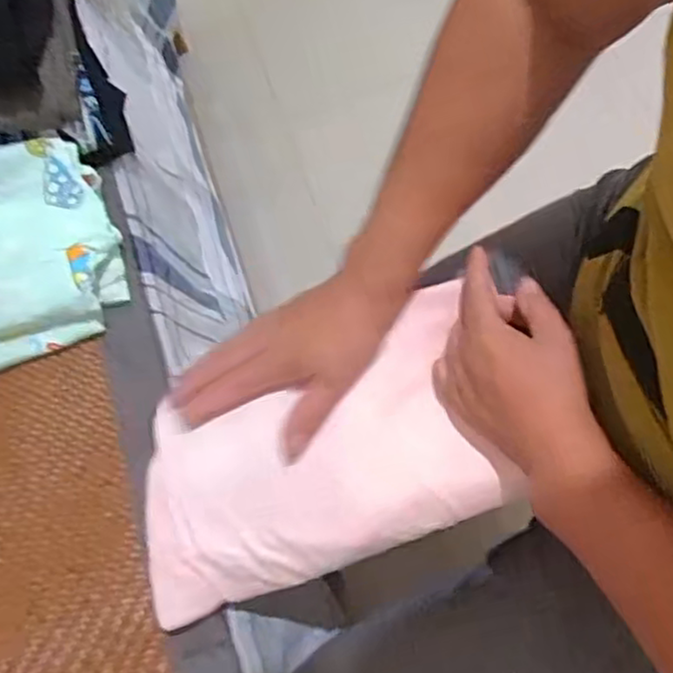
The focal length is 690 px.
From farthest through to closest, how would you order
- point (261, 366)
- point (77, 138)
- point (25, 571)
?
point (77, 138) → point (25, 571) → point (261, 366)

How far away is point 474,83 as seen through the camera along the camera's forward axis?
0.349 meters

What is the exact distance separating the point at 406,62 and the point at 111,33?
0.580 m

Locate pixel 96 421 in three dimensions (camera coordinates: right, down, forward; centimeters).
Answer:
(-18.0, 6.0, 57.9)

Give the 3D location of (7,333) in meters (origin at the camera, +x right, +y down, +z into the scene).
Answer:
(-0.245, -0.008, 0.570)

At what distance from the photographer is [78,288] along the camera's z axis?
1.853ft

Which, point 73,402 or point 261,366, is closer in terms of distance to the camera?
point 261,366

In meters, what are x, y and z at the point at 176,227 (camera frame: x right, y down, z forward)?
(-0.161, -0.118, 0.739)

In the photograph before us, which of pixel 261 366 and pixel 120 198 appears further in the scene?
pixel 120 198

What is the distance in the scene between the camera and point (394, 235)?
0.411m

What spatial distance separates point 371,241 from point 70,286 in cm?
26.4

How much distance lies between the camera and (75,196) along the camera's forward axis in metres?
0.596

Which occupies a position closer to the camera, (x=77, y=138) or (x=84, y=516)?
(x=84, y=516)

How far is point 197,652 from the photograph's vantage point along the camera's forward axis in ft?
1.728

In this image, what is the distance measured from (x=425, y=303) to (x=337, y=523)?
15.1cm

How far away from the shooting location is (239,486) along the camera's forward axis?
0.486 m

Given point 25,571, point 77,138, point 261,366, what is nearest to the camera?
point 261,366

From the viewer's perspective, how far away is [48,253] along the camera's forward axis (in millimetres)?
576

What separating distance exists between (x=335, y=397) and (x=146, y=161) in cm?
41.0

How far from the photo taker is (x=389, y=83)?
119.9cm

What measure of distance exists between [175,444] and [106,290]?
160mm

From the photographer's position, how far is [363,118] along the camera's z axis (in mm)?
1212

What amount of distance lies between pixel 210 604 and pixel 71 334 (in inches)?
9.20
